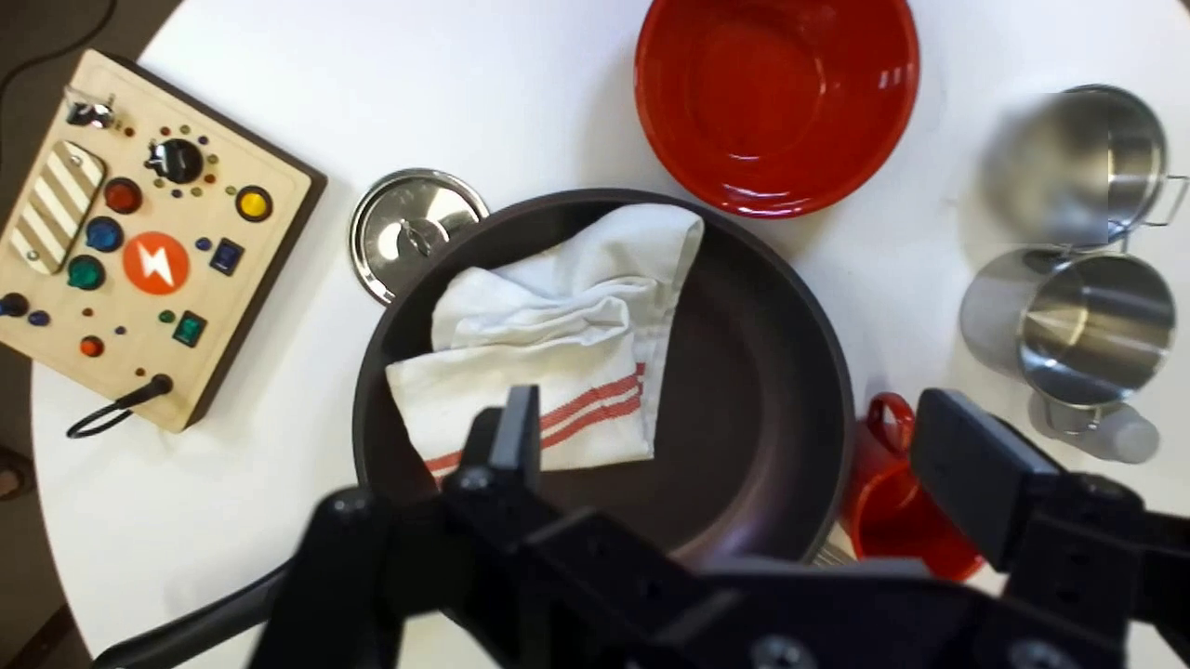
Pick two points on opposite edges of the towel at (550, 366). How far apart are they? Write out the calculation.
Actual size: about 14.1 cm
Endpoints: (541, 253), (559, 470)
Size in pixels = sqrt((559 - 541)^2 + (470 - 253)^2) = 218 px
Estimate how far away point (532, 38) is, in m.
0.432
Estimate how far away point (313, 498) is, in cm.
48.8
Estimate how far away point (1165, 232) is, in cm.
45.8
